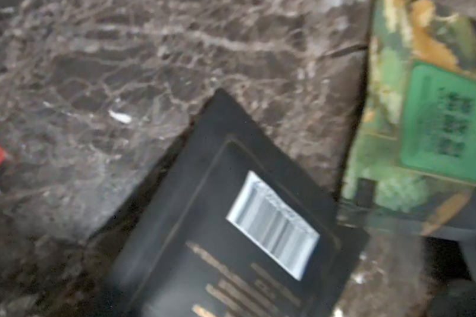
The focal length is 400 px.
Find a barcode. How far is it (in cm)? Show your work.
Position in the image: (266, 220)
Edges: (257, 245), (290, 207)
Size in the image = √((290 − 257)² + (245 − 207)²) = 50 px
Real size ≈ 1.6 cm
Depth = focal length × real size ÷ size in the image = 400 × 1.6 ÷ 50 = 12.8 cm
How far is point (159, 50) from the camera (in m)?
0.107
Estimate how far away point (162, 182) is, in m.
0.110
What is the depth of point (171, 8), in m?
0.106
